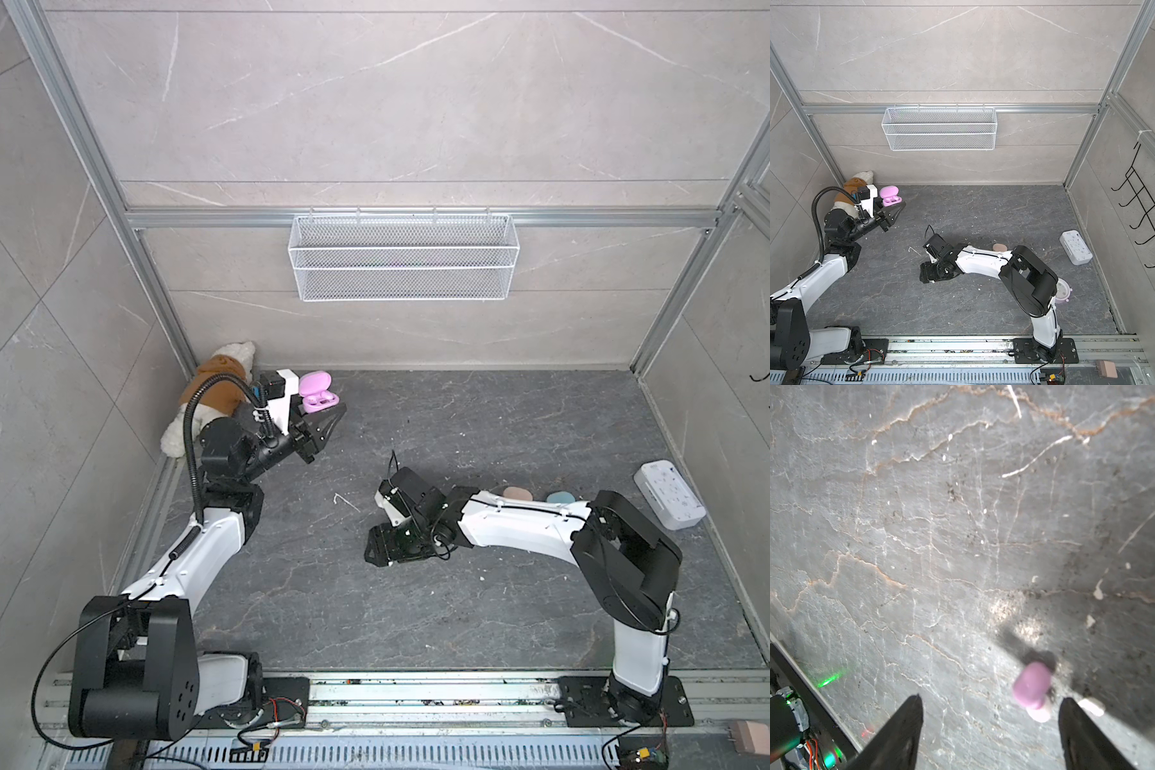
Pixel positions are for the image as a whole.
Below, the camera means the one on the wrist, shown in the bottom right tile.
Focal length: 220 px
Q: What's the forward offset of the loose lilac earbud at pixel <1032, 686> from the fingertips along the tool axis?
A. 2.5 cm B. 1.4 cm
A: B
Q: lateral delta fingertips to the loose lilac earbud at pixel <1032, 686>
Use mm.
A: Right 19 mm
